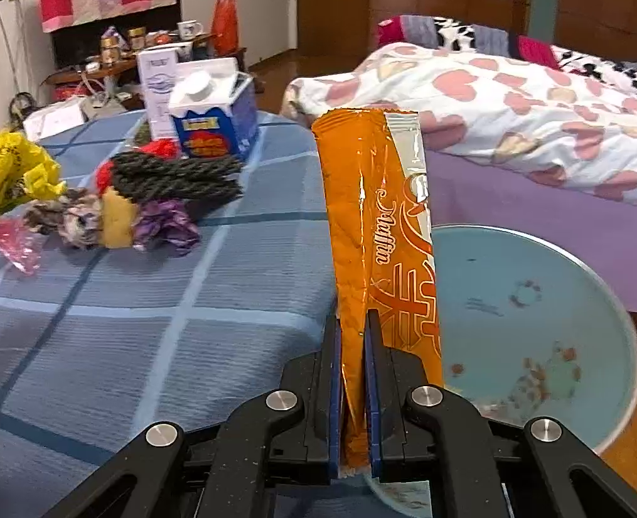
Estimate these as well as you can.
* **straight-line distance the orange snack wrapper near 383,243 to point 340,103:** 71.9 cm
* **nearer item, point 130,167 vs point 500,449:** Point 500,449
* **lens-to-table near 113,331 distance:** 22.1 cm
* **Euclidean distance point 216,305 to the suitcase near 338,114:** No suitcase in this image
